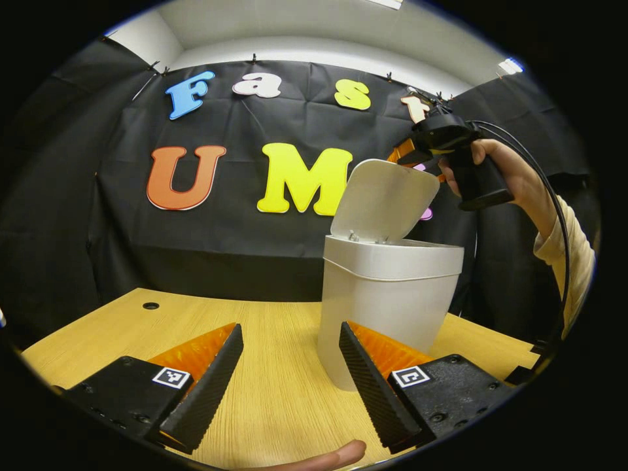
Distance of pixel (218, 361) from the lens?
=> I'd say 8.3 centimeters.
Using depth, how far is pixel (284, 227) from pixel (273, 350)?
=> My estimate is 43.3 centimeters.
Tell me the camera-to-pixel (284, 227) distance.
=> Roughly 66.8 centimeters from the viewpoint.
